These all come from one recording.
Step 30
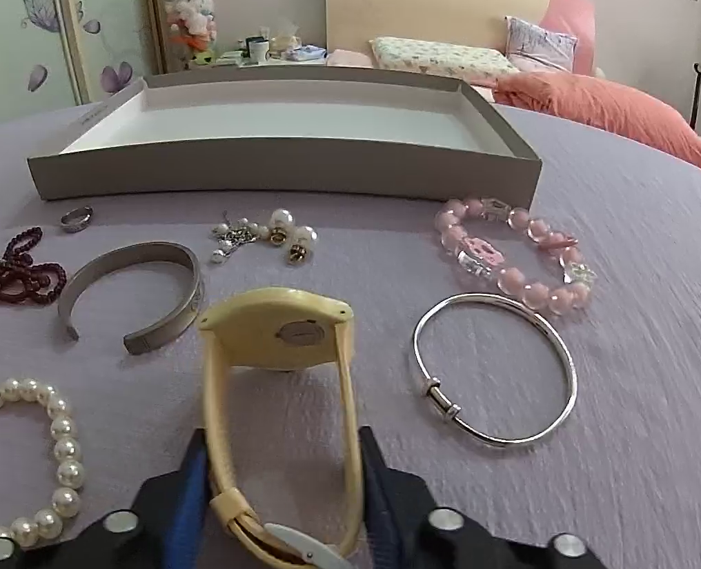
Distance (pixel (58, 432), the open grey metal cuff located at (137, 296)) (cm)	7.4
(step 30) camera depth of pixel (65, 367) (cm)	13.8
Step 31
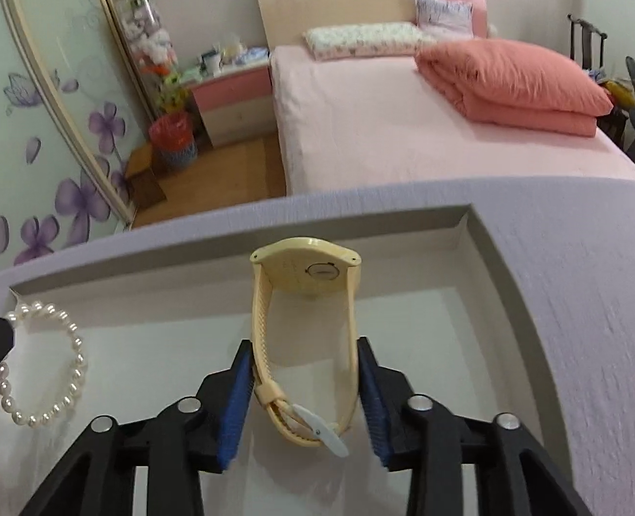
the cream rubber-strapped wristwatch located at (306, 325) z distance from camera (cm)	13.8
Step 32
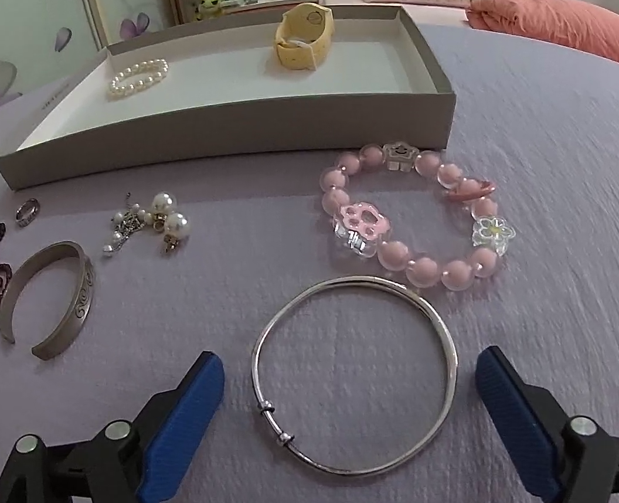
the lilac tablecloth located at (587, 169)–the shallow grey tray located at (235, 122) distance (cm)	20.8
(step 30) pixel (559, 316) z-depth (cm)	18.0
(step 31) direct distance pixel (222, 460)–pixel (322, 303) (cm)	8.9
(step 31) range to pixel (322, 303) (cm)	13.9
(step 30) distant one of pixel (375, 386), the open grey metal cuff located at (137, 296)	open grey metal cuff located at (137, 296)
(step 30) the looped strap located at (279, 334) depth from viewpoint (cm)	12.1
